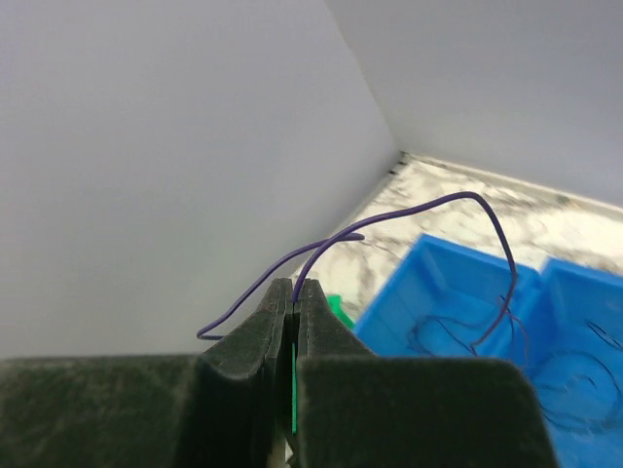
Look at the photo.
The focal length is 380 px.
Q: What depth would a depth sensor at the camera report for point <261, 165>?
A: roughly 0.692 meters
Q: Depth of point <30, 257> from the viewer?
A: roughly 0.550 meters
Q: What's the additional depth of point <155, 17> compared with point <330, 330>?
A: roughly 0.439 meters
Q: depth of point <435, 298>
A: roughly 0.558 meters
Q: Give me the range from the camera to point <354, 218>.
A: roughly 0.778 meters
